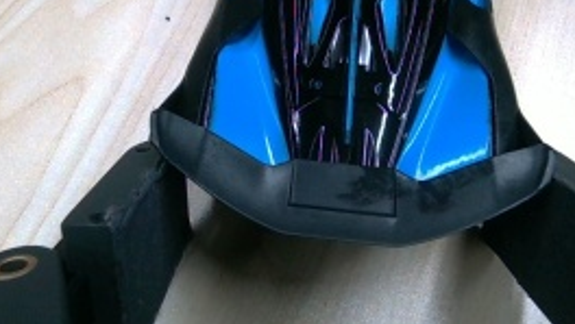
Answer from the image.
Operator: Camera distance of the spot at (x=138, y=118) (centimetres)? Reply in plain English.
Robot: The spot at (x=138, y=118) has a depth from the camera of 12.2 cm.
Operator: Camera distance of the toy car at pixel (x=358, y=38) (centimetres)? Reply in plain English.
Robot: The toy car at pixel (x=358, y=38) has a depth from the camera of 8.2 cm.
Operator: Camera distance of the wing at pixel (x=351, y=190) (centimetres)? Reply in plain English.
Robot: The wing at pixel (x=351, y=190) has a depth from the camera of 7.0 cm.
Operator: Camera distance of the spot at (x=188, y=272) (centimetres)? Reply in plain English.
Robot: The spot at (x=188, y=272) has a depth from the camera of 10.5 cm.
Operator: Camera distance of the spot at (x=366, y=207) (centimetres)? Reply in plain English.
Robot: The spot at (x=366, y=207) has a depth from the camera of 6.9 cm.
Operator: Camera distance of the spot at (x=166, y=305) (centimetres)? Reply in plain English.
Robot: The spot at (x=166, y=305) has a depth from the camera of 10.2 cm.
